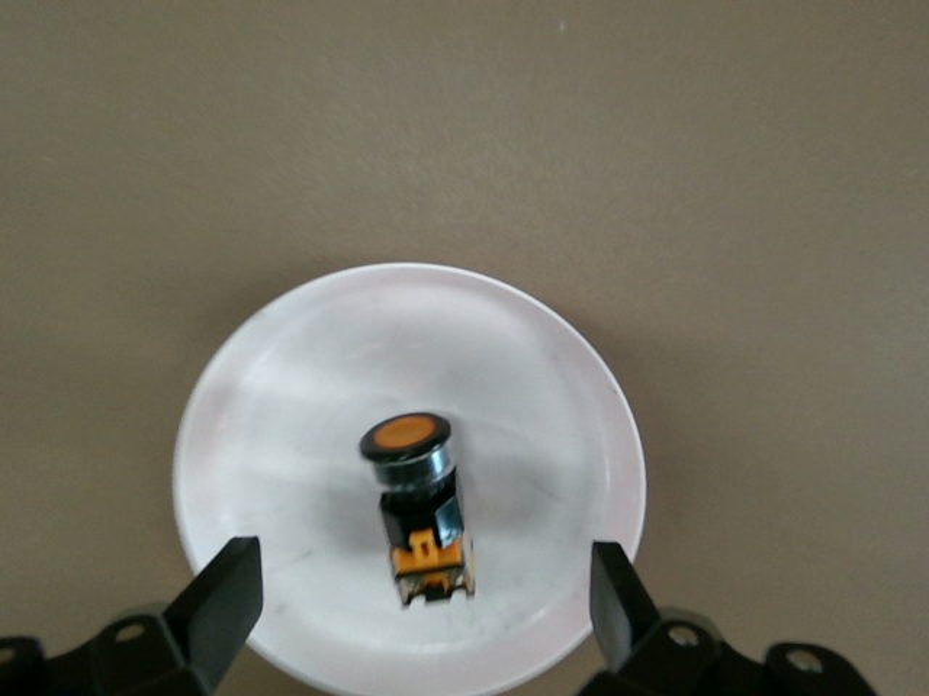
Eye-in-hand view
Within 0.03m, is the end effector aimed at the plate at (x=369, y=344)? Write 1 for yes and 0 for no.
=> 0
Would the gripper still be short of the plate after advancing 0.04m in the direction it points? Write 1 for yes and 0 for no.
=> 1
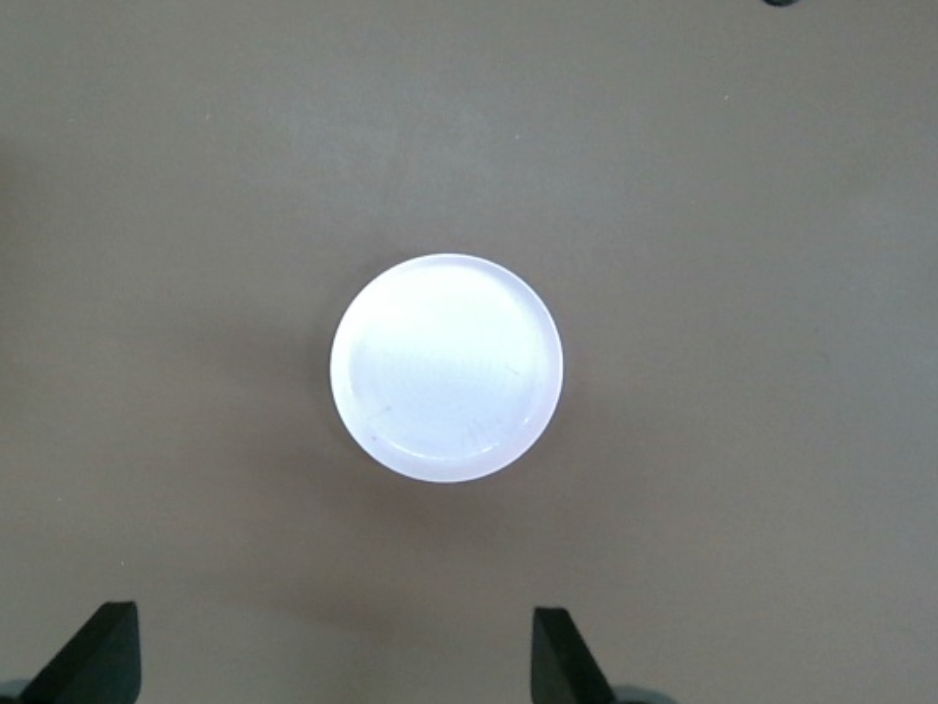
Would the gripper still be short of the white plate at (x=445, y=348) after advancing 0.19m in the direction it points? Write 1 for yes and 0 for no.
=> 1
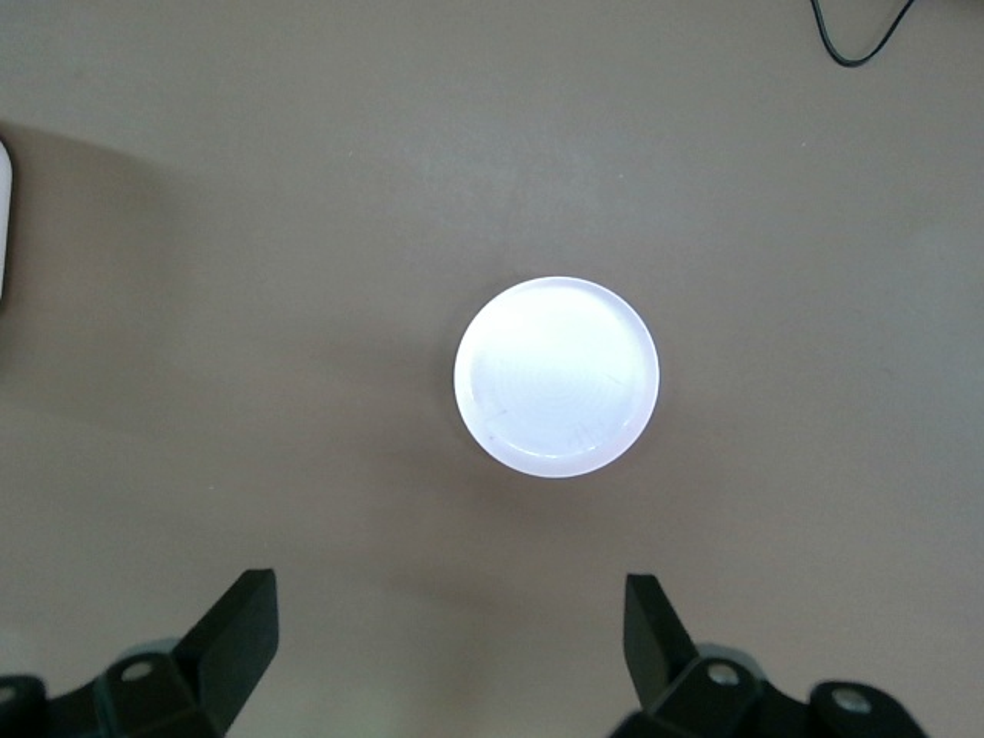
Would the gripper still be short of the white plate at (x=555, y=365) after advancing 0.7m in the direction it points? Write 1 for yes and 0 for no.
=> 0
